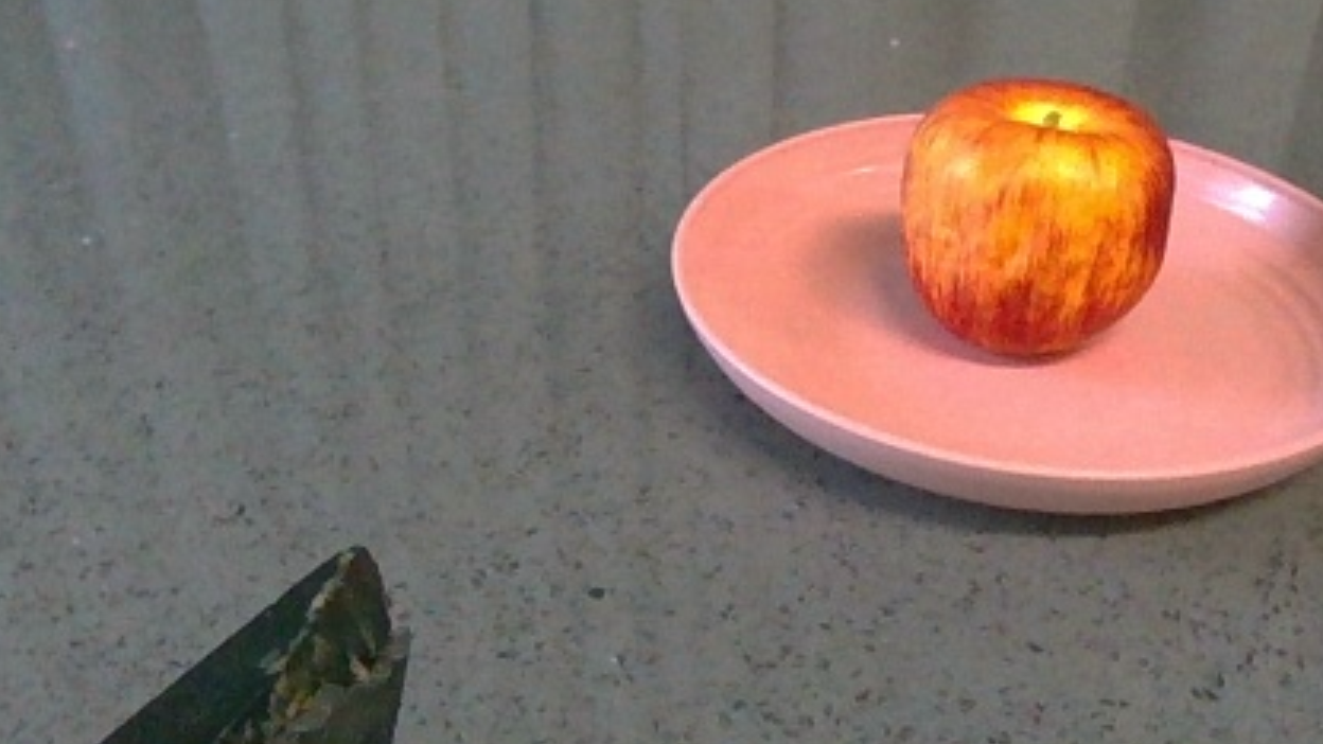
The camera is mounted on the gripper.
Please state whether the plate at (x=1270, y=341) is down or up from the apple in the image frame.
Down
In the wrist camera image, does the apple need to be moved right or left to be at the plate at (x=1270, y=341)?
Right
Quick one: the apple narrower than 3 cm?
No
